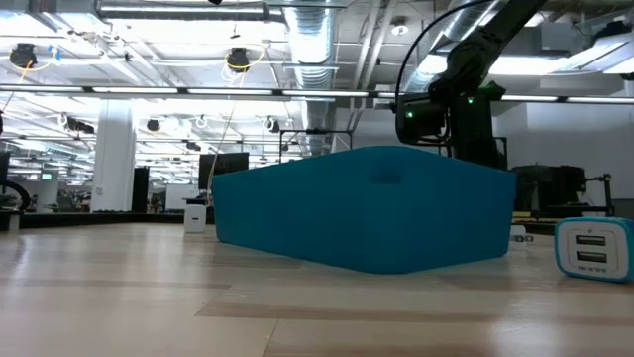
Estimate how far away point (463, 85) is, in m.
0.477
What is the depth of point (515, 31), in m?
0.462
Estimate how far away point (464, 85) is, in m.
0.476
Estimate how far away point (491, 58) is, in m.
0.439
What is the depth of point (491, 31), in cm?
45.0
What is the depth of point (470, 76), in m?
0.450
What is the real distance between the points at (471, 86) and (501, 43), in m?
0.067
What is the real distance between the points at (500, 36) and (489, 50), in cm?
2.9
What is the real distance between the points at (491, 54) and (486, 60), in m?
0.011
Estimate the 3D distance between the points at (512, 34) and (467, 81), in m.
0.094
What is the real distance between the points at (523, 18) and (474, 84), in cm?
10.1
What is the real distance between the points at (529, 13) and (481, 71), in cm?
10.5
